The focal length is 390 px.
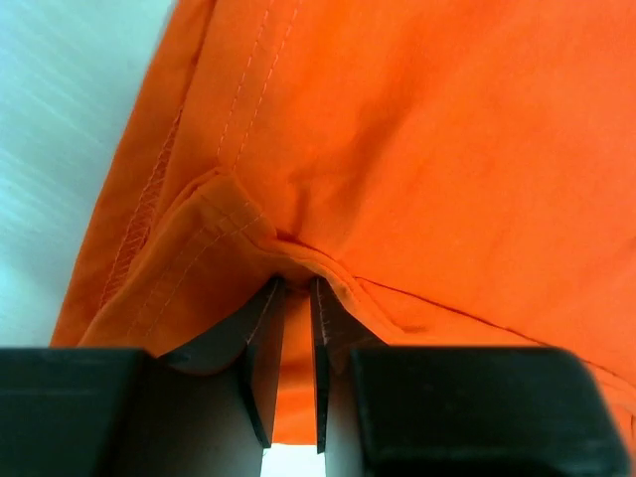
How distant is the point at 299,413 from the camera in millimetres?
192

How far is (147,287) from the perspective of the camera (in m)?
0.131

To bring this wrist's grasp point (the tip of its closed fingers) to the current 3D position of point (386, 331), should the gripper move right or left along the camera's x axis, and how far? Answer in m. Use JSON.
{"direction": "right", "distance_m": 0.039}

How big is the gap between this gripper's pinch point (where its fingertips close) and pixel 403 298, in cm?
5.2

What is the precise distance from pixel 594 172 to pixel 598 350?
132 millimetres

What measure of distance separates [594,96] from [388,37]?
0.265ft

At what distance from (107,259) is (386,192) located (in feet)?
0.316

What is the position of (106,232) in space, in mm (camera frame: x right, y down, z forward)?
(-64, -3, 121)

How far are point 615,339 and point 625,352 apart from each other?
0.066ft

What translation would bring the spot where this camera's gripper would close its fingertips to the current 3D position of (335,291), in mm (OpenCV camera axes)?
(15, 3, 5)

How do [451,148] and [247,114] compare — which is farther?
[451,148]

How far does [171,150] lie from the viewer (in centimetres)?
11.2

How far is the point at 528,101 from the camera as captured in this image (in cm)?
13.2

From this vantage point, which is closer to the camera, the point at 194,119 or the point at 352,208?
the point at 194,119

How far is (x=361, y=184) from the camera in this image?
0.438 feet

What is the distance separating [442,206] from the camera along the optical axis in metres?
0.150

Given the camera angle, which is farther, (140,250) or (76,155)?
(140,250)

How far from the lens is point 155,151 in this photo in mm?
112

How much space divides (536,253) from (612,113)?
0.063m

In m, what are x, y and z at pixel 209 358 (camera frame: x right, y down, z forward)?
(-0.019, 0.022, 0.073)

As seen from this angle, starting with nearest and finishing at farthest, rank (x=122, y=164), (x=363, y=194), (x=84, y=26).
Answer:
(x=84, y=26) → (x=122, y=164) → (x=363, y=194)

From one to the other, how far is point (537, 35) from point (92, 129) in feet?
0.435

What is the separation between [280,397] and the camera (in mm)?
181

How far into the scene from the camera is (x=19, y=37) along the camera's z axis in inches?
3.53

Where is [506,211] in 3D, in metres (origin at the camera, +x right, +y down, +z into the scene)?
(0.080, -0.013, 0.158)

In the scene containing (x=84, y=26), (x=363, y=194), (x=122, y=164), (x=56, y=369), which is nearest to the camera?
(x=56, y=369)

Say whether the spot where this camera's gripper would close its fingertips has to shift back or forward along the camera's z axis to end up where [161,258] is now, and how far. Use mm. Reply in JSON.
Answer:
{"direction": "back", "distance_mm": 24}
